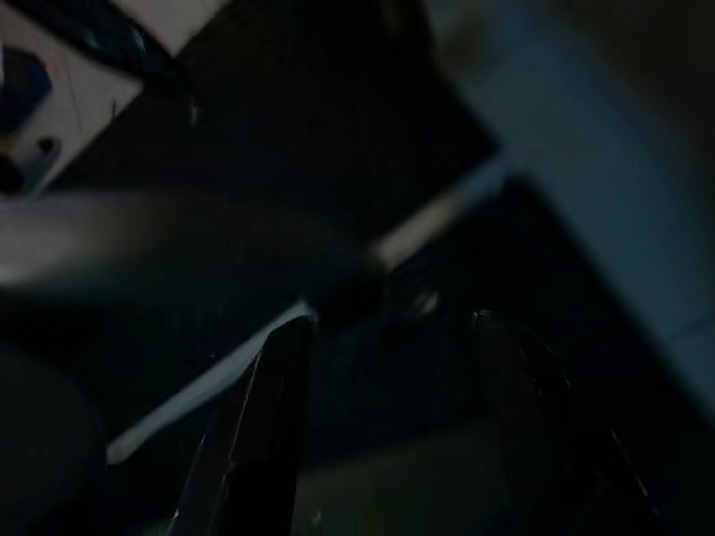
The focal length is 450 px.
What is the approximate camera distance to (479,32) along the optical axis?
90.3 cm

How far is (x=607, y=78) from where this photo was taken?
0.85m

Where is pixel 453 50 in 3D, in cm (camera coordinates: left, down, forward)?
(-19.5, -43.0, 91.2)

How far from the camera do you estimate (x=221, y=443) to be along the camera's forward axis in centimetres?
7.2

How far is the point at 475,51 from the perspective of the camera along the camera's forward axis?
89.9 centimetres

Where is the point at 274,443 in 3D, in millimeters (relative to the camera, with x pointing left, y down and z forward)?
(13, 29, 72)

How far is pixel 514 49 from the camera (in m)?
0.88

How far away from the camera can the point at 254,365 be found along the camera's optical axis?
0.09 m

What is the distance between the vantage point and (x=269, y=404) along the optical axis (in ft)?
0.26

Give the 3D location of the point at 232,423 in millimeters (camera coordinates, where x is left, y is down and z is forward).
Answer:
(21, 27, 75)

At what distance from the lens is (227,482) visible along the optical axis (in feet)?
0.22

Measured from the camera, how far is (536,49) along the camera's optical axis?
0.88 metres

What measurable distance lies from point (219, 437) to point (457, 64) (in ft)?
3.15
